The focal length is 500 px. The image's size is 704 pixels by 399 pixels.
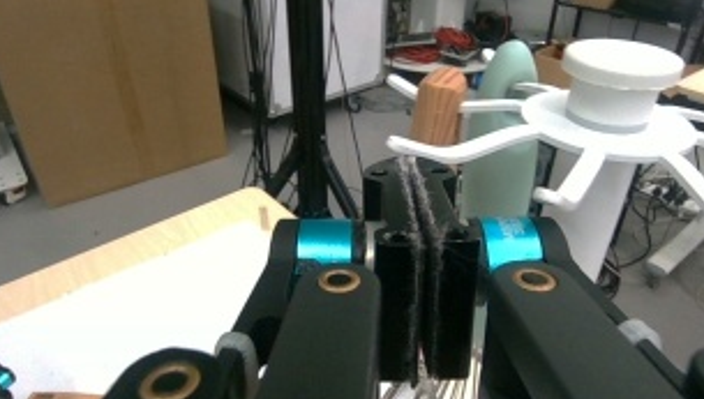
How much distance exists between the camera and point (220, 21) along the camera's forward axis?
233.1 cm

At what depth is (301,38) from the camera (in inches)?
54.98

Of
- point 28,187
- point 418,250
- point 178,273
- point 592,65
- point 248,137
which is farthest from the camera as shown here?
point 248,137

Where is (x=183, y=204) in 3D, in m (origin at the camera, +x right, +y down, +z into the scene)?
(-0.647, 0.017, 1.928)

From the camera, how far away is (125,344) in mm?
582

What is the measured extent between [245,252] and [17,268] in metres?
1.298

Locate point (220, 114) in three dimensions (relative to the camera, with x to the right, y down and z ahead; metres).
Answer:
(-0.567, -0.369, 2.149)

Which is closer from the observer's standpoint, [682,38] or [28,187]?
[28,187]

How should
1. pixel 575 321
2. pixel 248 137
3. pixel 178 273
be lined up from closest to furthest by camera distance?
pixel 575 321, pixel 178 273, pixel 248 137

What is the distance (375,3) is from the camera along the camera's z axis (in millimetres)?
2447

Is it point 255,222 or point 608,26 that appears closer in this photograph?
point 255,222

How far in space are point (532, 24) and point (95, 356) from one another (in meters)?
3.238

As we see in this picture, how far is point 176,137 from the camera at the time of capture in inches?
81.60

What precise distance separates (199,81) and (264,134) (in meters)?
0.625

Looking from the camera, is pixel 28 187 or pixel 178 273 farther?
pixel 28 187

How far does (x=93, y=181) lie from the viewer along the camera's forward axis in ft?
6.402

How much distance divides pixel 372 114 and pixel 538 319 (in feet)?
8.554

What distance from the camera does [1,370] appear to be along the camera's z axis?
45.2 centimetres

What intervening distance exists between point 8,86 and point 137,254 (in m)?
1.321

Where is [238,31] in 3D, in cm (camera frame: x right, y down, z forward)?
(-51.5, -76.8, 225.5)

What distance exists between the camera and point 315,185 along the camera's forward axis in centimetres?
165.6

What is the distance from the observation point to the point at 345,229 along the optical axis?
9.0cm

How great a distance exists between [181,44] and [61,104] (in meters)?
0.479
